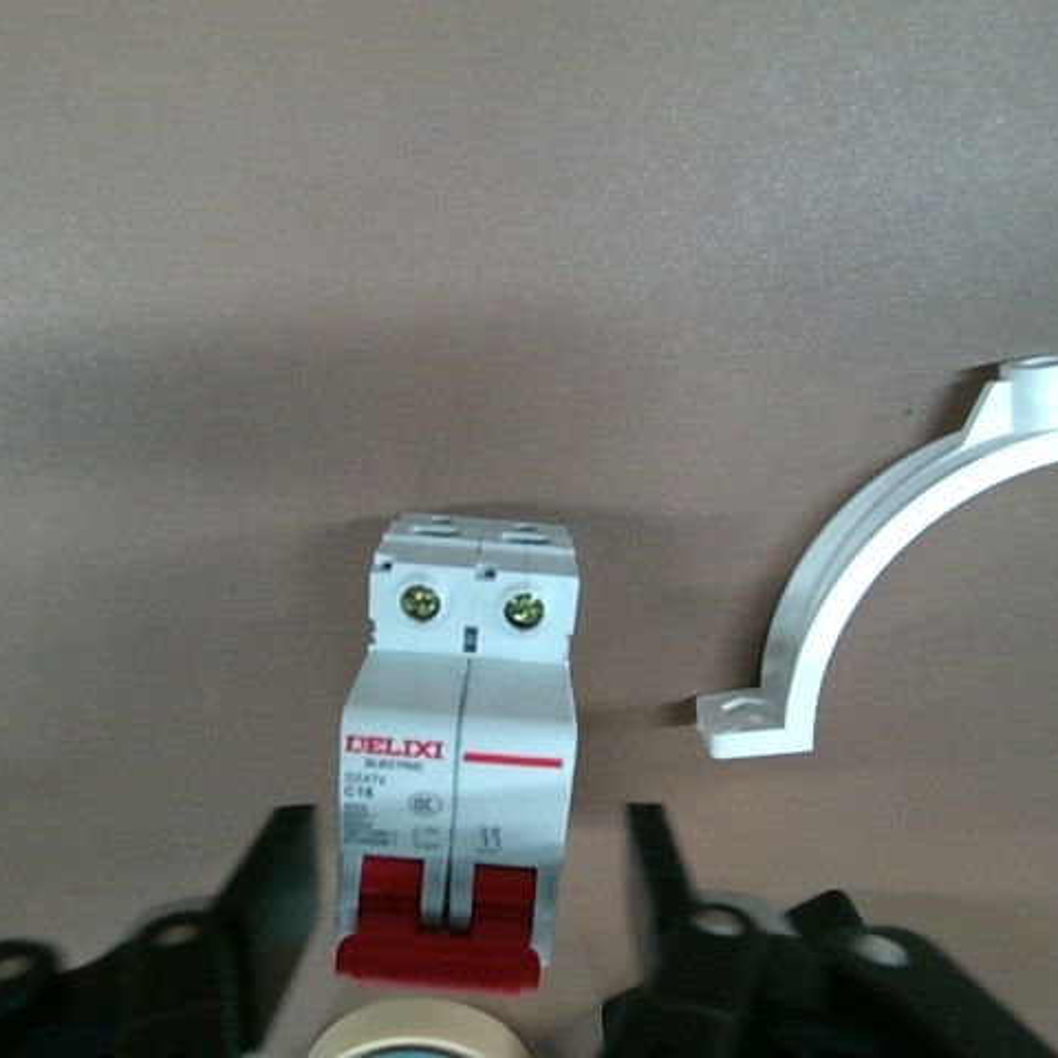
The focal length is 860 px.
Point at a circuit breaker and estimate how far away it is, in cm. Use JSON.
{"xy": [466, 730], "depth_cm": 12.7}
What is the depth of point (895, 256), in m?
0.167
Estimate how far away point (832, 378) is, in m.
0.174
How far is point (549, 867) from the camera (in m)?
0.131
